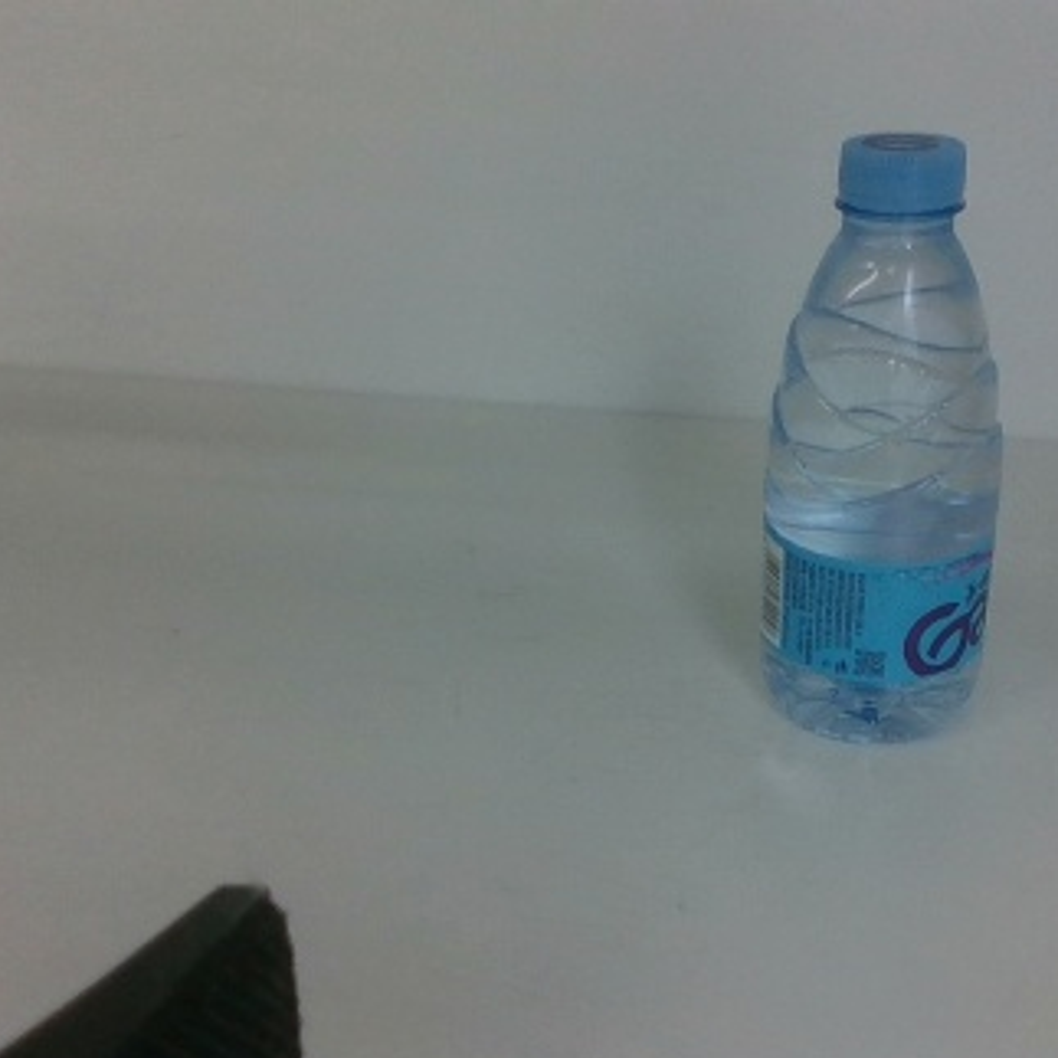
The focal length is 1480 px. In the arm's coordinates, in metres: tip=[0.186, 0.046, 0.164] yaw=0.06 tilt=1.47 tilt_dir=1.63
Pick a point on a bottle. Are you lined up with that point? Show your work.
Bottle: pixel (886, 404)
Where the gripper would land if it went straight down: below the image
Gap right in the image ≈ 0.052 m
Gap up in the image ≈ 0.268 m
Image right, in the arm's axes = (cos(yaw), sin(yaw)) = (cos(0.06), sin(0.06)) = (0.998, 0.060)
Image up, in the arm's axes = (-sin(yaw), cos(yaw)) = (-0.060, 0.998)
Move = gap right * image right + gap up * image up = 0.052 * (0.998, 0.060) + 0.268 * (-0.060, 0.998) = (0.036, 0.271) m
Goal = tip + move = (0.186, 0.046) + (0.036, 0.271) = (0.222, 0.317) m
Length of the move = sqrt(0.036^2 + 0.271^2) = 0.273 m
Lined up (within 0.02 m)? 0.273 >= 0.02, so no
